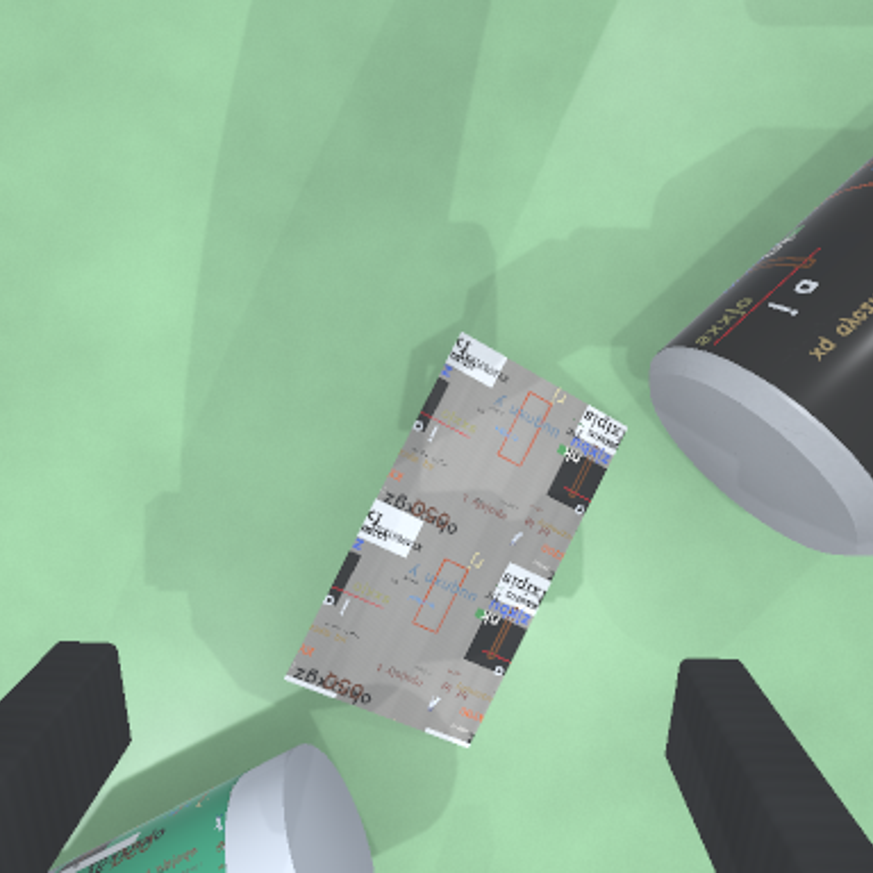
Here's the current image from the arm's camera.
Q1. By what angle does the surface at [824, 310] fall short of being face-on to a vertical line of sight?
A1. 37 degrees

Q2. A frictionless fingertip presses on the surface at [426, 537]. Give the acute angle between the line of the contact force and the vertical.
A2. 16 degrees

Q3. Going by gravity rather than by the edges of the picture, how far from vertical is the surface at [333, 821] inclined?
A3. 0 degrees

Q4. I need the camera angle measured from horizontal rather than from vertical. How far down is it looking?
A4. 88 degrees

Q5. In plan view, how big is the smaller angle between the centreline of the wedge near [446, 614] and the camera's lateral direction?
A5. 63 degrees

